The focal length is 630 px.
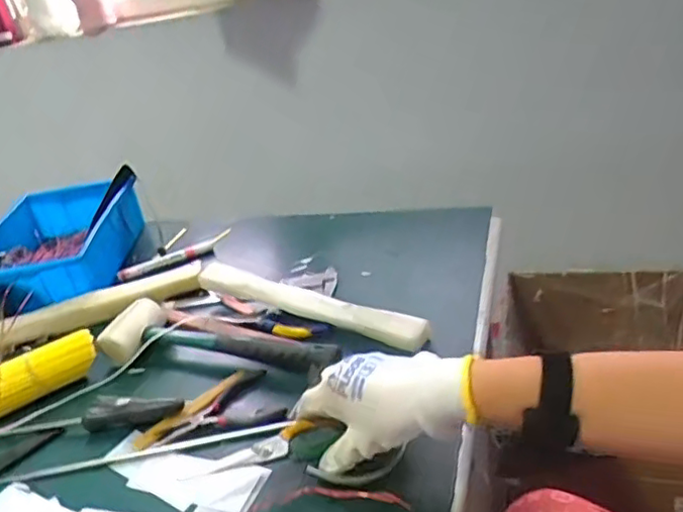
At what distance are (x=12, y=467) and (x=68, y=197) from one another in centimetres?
60.0

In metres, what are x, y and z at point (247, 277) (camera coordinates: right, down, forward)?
(-0.115, 0.026, 0.759)

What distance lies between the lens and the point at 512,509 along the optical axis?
64.6cm

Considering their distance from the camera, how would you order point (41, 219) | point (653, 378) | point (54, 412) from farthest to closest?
point (41, 219) → point (54, 412) → point (653, 378)

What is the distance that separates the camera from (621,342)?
4.654ft

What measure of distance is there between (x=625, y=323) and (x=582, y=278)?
169mm

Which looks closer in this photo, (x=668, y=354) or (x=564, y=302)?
(x=668, y=354)

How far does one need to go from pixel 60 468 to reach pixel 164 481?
4.59 inches

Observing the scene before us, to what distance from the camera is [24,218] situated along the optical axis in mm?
1076

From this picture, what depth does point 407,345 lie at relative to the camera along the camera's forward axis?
0.65 m

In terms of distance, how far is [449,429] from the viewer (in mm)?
450

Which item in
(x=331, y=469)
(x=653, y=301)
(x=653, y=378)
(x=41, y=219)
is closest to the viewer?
(x=653, y=378)

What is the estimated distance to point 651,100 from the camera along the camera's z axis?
1.02 metres

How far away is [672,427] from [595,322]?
102.3cm

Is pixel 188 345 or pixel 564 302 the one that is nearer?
pixel 188 345

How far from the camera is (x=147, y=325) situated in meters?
0.73

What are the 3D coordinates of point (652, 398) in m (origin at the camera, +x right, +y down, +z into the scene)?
(0.204, 0.094, 0.426)

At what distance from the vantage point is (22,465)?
594mm

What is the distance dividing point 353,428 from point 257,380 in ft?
0.67

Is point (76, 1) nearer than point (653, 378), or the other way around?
point (653, 378)

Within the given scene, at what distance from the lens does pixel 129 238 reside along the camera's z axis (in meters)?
1.00

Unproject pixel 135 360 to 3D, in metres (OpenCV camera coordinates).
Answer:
(-0.236, 0.119, 0.708)

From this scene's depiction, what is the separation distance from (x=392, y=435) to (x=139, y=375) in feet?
1.18
